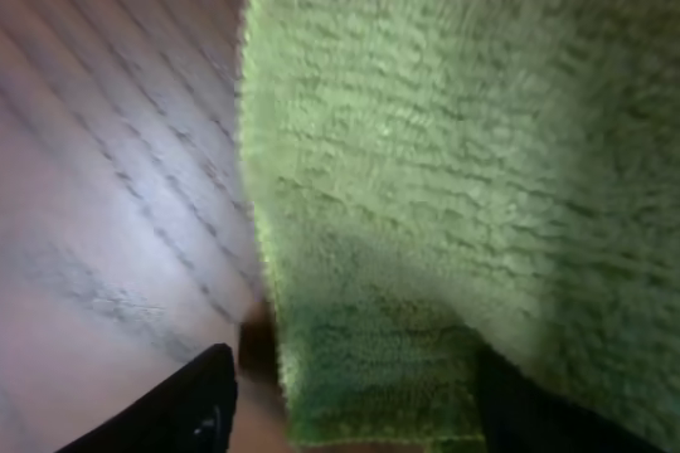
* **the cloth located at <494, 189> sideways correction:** 2.7 centimeters to the right
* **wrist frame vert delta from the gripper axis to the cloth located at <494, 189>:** 4.5 centimeters up
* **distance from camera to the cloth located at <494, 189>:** 7.7 centimeters
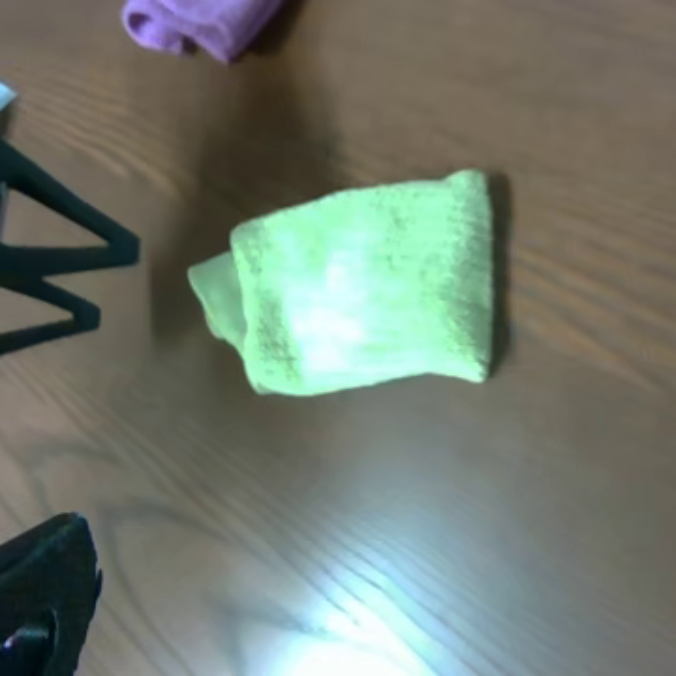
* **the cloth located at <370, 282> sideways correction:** 0.7 centimeters to the left
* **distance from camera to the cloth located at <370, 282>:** 32.6 centimeters
